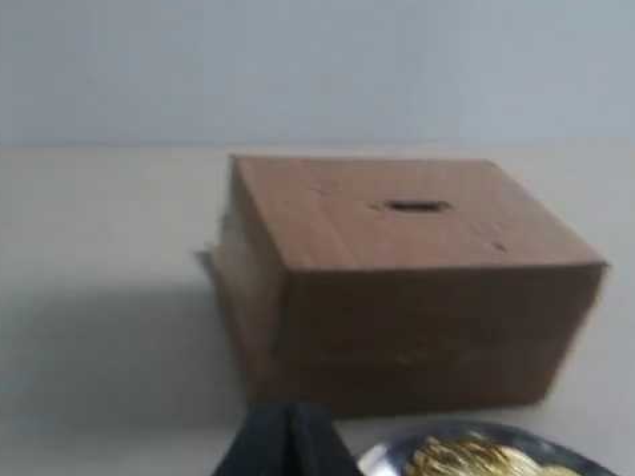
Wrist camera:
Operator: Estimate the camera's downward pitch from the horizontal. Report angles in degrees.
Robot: 30 deg
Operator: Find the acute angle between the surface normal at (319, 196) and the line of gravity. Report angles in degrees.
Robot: 0 deg
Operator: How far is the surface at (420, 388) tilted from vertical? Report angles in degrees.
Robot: 1 deg
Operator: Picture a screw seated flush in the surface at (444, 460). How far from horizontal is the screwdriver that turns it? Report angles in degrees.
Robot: 87 deg
